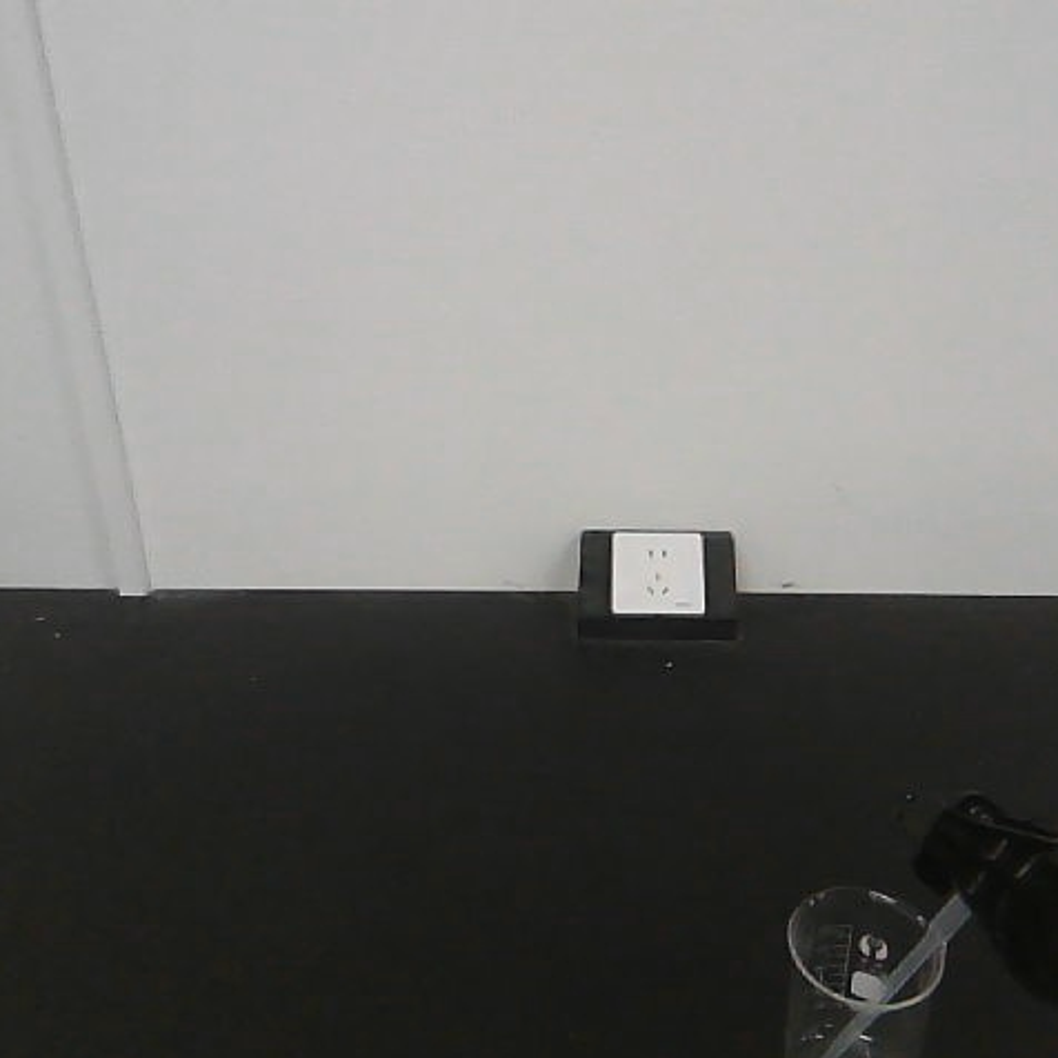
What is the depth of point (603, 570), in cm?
101.6
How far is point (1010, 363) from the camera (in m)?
0.99
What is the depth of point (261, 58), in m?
0.88
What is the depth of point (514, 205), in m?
0.93
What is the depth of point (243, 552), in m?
1.07
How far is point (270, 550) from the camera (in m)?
1.07
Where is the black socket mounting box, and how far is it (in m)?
(721, 621), 0.991 m
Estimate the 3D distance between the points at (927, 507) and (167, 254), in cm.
72.6
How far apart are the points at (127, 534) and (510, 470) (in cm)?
37.9
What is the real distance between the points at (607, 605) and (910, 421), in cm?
32.3
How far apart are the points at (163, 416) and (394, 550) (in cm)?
24.6
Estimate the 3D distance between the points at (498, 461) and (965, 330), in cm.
43.9
